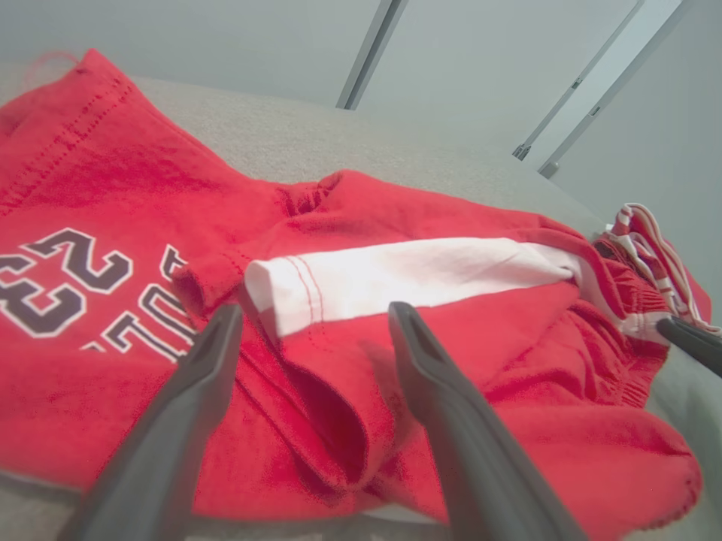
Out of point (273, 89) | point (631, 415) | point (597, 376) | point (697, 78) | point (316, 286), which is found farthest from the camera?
point (697, 78)

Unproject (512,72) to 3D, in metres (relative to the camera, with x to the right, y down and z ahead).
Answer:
(0.402, -0.529, 1.044)

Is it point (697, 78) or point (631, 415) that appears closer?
point (631, 415)

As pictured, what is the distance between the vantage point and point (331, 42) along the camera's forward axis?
0.667m

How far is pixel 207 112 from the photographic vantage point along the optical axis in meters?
0.258

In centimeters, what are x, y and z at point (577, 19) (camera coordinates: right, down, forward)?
(56.4, -65.7, 102.8)

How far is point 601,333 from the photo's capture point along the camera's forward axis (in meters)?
0.233

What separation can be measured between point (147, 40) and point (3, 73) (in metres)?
0.359

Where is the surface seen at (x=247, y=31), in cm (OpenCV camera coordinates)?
(-17.4, -36.7, 56.0)

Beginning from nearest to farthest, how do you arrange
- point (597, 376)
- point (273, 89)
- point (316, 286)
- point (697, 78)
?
point (316, 286) < point (597, 376) < point (273, 89) < point (697, 78)

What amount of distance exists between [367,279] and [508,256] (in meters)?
0.091

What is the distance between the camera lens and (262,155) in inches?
9.40

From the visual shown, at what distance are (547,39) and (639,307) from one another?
1.039m

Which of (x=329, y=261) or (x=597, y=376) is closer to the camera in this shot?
(x=329, y=261)

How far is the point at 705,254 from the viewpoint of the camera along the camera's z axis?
3.459 ft

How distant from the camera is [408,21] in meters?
0.728

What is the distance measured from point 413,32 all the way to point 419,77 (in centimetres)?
11.3

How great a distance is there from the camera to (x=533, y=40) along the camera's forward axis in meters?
0.989

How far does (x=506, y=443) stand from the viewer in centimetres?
6.4

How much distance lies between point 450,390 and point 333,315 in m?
0.049

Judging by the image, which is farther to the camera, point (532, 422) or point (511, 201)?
point (511, 201)

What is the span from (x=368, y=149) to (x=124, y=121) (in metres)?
0.237

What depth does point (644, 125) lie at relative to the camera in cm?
116.0
